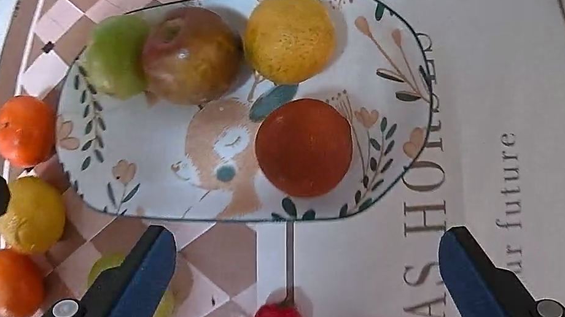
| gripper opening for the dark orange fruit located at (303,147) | 5.2 cm. |
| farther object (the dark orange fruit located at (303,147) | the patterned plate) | The patterned plate. |
